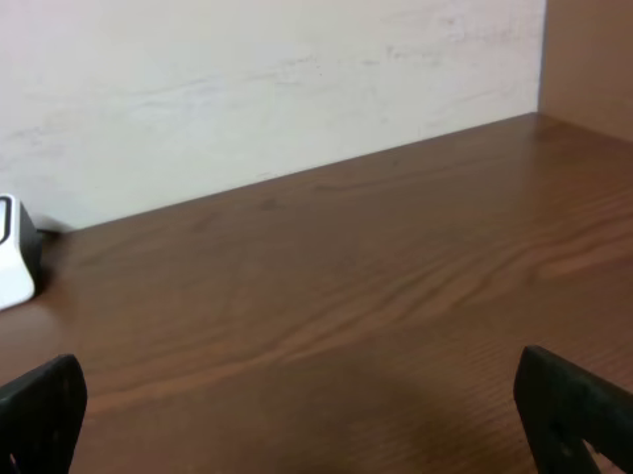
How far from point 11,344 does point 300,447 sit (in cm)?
30.5

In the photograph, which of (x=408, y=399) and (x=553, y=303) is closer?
(x=408, y=399)

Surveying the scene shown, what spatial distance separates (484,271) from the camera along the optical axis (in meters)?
0.389

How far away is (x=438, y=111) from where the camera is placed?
66.3 centimetres

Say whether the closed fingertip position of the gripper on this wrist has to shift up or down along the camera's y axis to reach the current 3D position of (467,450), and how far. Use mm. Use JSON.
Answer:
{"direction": "down", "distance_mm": 90}

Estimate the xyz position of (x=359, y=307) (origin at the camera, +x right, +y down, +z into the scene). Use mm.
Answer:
(36, 60, 370)

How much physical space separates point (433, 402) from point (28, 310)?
40.9 cm

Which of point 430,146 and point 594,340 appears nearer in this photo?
point 594,340

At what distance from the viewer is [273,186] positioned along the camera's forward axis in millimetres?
609

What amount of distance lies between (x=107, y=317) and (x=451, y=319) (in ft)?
1.033

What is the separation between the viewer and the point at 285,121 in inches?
23.45

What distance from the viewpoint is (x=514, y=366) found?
299 mm

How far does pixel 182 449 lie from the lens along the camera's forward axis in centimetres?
27.4

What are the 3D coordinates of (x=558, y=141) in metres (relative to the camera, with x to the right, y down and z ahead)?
(0.333, -0.132, 0.607)

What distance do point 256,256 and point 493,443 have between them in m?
0.285

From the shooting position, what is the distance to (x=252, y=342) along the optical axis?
350 mm

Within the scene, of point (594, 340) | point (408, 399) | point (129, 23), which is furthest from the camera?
point (129, 23)

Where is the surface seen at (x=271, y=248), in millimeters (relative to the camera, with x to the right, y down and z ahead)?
(-51, 12, 472)

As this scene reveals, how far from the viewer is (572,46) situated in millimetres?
619

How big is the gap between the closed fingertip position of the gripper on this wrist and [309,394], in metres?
0.219

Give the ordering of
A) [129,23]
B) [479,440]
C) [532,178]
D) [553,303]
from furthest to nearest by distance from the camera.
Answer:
[532,178] > [129,23] > [553,303] > [479,440]

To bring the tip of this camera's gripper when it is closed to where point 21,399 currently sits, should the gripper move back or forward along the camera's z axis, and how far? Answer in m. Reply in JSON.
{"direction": "back", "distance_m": 0.022}

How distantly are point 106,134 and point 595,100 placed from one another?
2.168 ft

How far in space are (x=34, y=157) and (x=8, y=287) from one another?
0.600 ft

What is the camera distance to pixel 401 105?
2.098 feet

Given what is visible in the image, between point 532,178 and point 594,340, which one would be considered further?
point 532,178

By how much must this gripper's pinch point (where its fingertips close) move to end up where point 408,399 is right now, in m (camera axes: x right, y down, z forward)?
(0.066, 0.073, 0.192)
